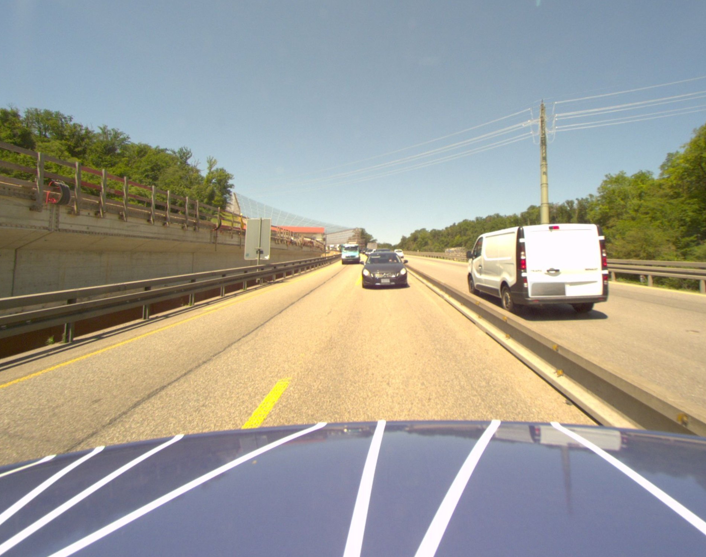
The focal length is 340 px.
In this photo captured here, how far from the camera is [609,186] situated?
64294 mm

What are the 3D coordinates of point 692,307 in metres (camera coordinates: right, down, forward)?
(8.60, 0.74, 7.82)

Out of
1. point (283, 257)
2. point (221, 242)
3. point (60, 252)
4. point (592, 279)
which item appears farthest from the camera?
point (283, 257)

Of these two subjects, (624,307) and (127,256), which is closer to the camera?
(624,307)

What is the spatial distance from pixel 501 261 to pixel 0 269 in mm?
13845

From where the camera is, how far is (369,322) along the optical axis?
7.88 m

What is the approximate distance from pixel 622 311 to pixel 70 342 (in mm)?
9560

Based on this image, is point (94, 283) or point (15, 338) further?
point (94, 283)

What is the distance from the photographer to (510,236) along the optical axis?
7.23 meters

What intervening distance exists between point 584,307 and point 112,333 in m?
9.78

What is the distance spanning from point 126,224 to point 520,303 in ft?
47.4

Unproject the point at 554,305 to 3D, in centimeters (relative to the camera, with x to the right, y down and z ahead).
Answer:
(323, 43, 514)

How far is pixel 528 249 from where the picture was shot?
237 inches

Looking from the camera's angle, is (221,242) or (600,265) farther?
(221,242)

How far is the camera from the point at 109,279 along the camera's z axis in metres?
14.7

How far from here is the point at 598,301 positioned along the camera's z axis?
484cm

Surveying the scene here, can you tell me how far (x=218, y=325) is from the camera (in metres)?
8.40

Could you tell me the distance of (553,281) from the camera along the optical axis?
513 centimetres

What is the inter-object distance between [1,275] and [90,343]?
20.4 ft

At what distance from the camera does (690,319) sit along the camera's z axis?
22.0 ft

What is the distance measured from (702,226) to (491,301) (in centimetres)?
7197

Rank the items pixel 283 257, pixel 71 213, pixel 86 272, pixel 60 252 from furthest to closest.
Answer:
pixel 283 257
pixel 86 272
pixel 60 252
pixel 71 213

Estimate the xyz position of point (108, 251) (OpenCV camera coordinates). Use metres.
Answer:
(-9.53, -1.14, 14.26)
